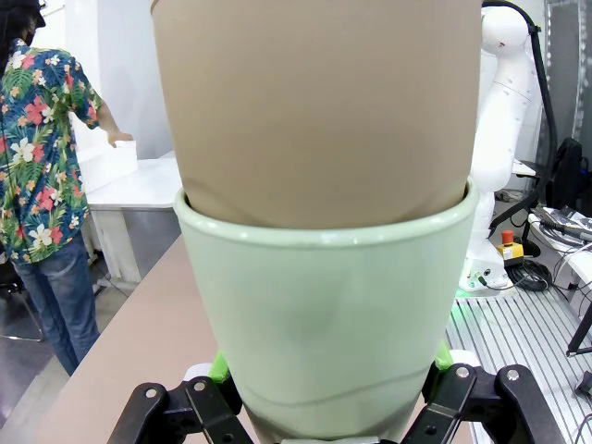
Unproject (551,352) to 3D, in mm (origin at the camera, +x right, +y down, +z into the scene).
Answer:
(597, 292, 586)

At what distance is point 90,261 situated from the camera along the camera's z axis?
2.289 meters

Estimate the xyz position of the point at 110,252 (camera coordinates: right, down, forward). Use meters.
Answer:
(-1.278, 0.168, 2.057)

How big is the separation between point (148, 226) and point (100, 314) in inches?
27.83

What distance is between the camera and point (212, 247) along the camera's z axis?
68mm

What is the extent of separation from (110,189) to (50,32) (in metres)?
2.387

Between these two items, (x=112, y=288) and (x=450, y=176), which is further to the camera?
(x=112, y=288)

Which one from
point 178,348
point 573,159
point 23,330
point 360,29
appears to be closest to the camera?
point 360,29

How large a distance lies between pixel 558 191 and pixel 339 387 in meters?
2.839

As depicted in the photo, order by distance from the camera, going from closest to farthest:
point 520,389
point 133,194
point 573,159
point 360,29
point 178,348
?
point 360,29
point 520,389
point 178,348
point 133,194
point 573,159

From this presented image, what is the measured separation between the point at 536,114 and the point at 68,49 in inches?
177.39

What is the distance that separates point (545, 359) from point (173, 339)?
78.1 centimetres

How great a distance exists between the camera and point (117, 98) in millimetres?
1710

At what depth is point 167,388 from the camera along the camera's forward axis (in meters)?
0.427

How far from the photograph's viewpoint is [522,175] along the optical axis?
1.744 metres

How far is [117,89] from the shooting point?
67.14 inches

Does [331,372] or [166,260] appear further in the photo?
[166,260]

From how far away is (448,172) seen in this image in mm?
63

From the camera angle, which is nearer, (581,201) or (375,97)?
(375,97)

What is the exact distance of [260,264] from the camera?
0.064 metres

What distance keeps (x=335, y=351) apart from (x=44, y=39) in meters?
3.607

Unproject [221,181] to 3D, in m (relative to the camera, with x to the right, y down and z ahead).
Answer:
(-0.015, -0.009, 0.065)

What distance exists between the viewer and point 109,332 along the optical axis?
1.715 feet
